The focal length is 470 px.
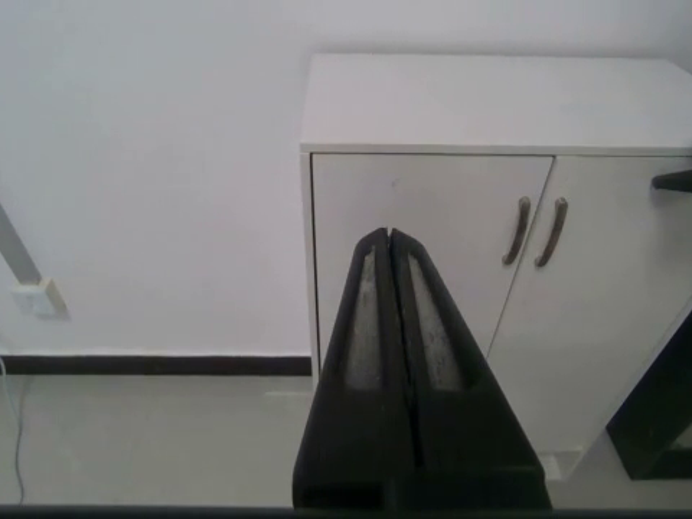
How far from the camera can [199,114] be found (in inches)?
28.53

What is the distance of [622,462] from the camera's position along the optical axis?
1030mm

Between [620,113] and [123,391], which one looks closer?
[620,113]

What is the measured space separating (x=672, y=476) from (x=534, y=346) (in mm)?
641

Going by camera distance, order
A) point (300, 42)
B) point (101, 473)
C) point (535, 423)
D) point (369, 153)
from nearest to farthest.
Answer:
point (369, 153)
point (300, 42)
point (535, 423)
point (101, 473)

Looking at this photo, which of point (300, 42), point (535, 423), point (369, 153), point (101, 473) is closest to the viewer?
point (369, 153)

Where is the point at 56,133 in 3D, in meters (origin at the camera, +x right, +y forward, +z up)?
(-0.449, 0.740, 0.196)

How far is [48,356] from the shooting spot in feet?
3.582

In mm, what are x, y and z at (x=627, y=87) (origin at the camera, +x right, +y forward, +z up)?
(353, 589, 216)

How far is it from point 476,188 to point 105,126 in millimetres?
576

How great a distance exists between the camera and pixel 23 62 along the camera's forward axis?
2.197ft

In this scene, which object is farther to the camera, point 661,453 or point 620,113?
point 661,453

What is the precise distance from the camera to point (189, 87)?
2.290 ft

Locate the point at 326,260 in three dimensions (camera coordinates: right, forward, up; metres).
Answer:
(-0.022, 0.541, -0.001)

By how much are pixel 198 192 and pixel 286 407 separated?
54.8 cm

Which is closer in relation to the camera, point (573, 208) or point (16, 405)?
point (573, 208)

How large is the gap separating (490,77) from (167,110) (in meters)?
0.467

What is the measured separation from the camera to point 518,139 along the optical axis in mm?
466

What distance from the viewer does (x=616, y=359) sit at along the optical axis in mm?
692

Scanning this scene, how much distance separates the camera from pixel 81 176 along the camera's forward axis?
2.592 ft

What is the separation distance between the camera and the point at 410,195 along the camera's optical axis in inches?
19.36

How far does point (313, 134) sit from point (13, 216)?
0.677 metres

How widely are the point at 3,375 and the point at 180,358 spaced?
0.433 meters
